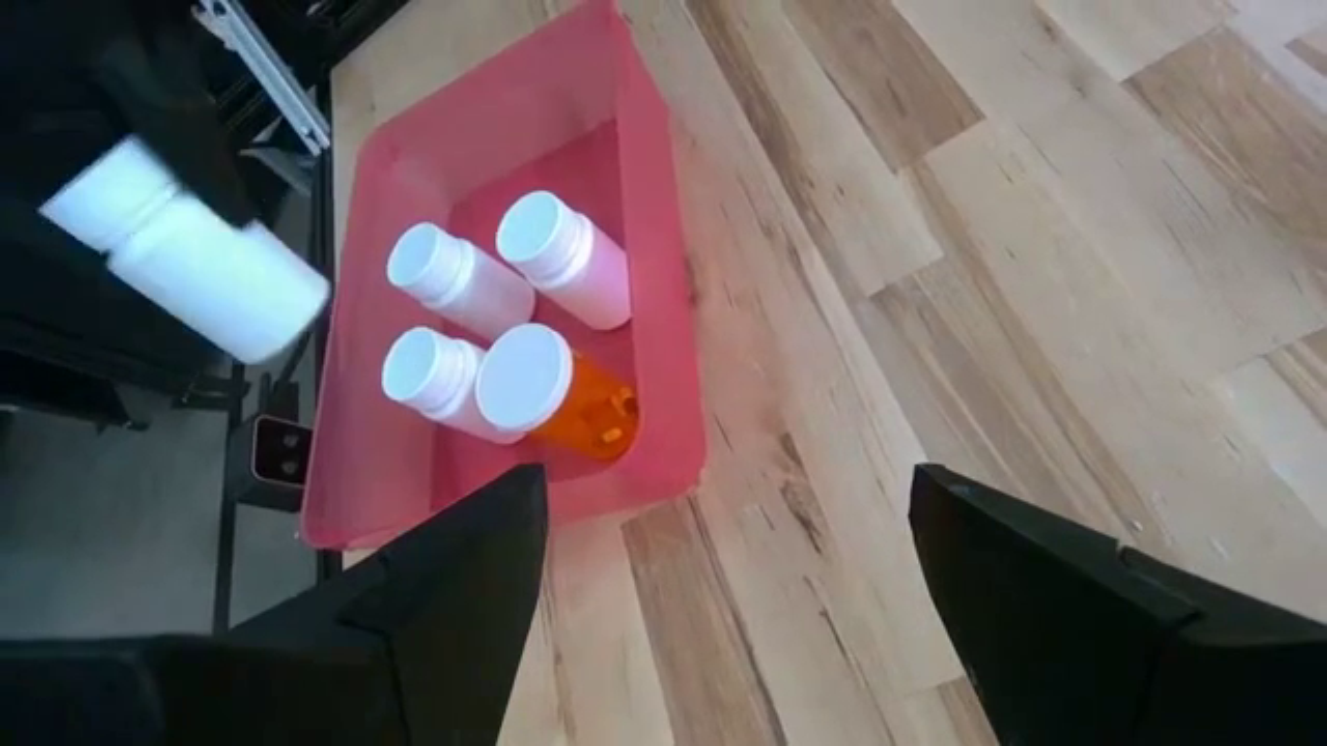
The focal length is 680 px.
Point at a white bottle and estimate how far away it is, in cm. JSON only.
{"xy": [554, 245], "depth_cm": 28.9}
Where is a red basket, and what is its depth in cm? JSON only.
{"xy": [550, 121], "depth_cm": 40.1}
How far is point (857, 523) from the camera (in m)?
0.25
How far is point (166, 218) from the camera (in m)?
0.20
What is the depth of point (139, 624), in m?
2.06
